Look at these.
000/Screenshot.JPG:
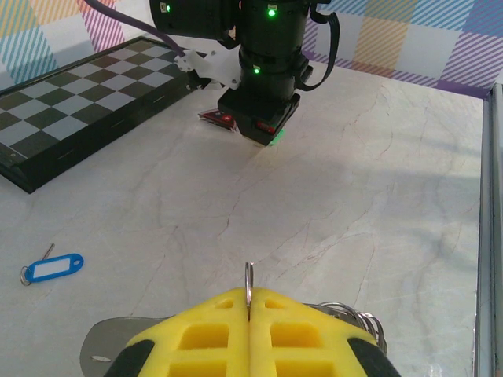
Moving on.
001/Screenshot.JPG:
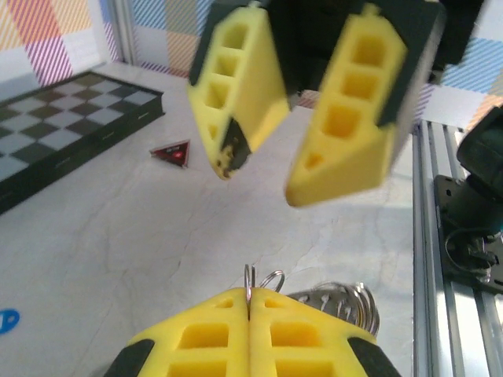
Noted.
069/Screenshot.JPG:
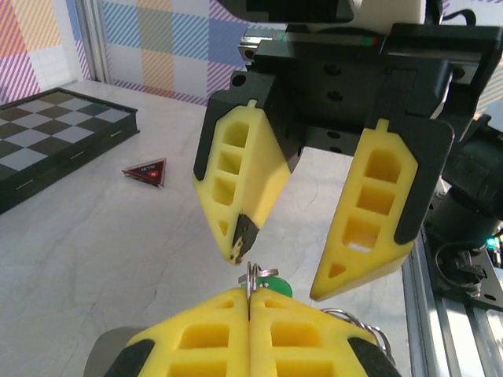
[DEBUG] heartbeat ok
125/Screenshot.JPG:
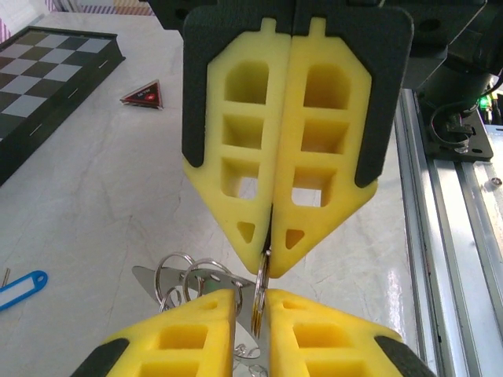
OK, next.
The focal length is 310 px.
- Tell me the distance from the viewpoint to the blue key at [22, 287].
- 28.1 cm.
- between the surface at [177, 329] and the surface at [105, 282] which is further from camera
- The surface at [105, 282].
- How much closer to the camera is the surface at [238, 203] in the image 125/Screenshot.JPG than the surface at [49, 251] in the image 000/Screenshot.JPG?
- 21.8 cm.
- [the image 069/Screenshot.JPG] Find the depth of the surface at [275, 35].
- 13.2 cm.
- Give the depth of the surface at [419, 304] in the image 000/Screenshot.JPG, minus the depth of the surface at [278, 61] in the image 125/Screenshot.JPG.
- 19.4 cm.
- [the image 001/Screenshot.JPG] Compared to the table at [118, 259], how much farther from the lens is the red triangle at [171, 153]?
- 14.0 cm.
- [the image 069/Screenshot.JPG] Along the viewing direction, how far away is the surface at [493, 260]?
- 38.5 cm.
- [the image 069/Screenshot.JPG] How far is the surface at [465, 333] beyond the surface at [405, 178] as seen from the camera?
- 19.7 cm.
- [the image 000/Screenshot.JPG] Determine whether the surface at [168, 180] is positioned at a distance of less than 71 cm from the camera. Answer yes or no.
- Yes.
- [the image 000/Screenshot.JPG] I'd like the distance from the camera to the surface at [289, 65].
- 28.0 cm.
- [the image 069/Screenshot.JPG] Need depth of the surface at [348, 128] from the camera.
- 14.5 cm.
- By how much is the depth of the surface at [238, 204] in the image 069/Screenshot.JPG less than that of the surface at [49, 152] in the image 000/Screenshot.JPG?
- 23.6 cm.
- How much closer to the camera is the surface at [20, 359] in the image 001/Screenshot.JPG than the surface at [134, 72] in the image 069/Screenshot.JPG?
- 53.2 cm.
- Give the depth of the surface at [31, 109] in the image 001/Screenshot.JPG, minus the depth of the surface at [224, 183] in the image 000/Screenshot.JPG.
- 9.9 cm.
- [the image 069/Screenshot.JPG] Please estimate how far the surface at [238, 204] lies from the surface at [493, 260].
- 42.0 cm.
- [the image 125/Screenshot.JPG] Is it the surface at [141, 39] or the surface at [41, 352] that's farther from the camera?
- The surface at [141, 39].
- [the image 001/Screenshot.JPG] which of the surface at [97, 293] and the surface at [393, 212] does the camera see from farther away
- The surface at [393, 212].
